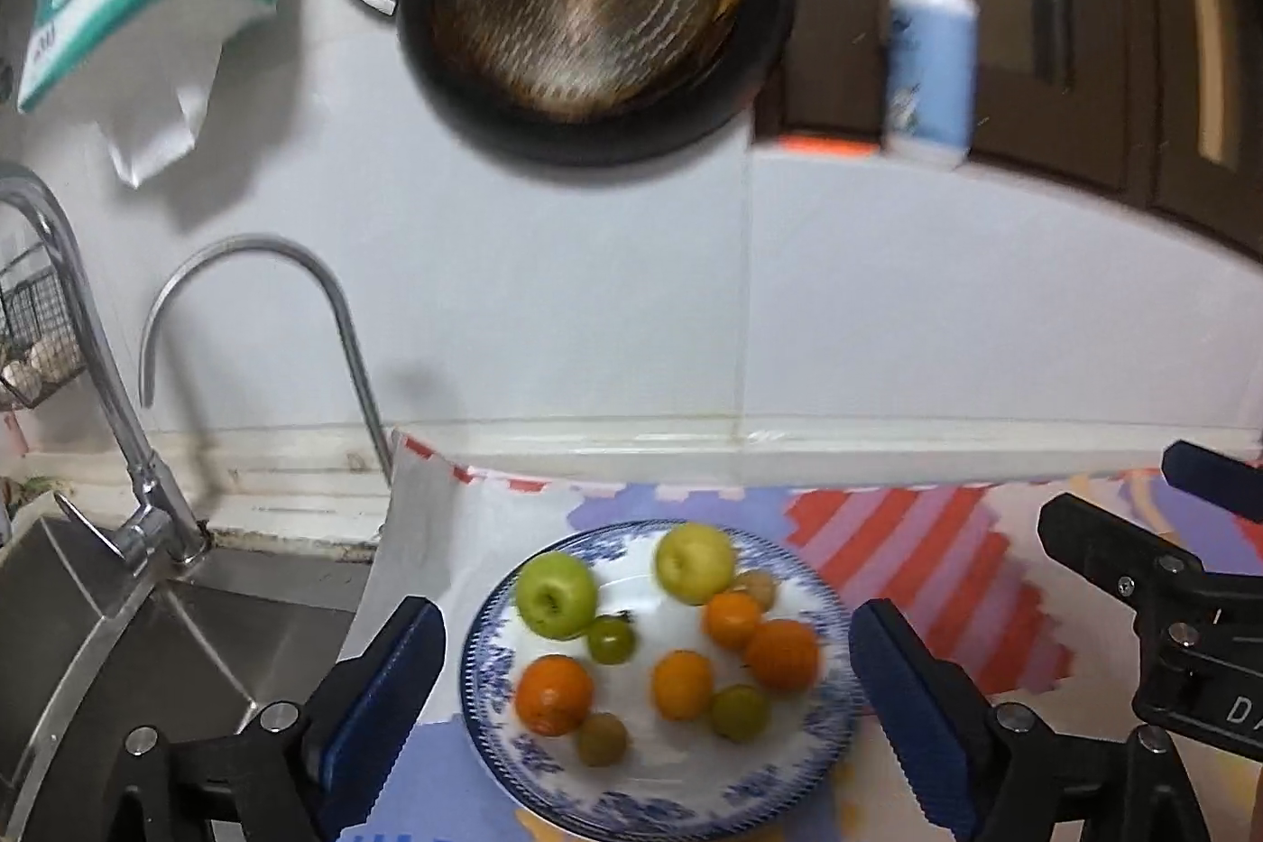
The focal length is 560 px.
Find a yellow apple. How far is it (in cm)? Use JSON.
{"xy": [695, 559], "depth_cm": 30.4}
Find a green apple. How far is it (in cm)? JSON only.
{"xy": [555, 593], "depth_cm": 28.6}
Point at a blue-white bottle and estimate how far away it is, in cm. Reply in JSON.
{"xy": [931, 69], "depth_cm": 25.4}
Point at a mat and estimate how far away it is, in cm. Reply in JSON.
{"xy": [951, 588], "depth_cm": 32.3}
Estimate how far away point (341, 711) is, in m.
0.07
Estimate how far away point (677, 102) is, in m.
0.25
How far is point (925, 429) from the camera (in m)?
0.39
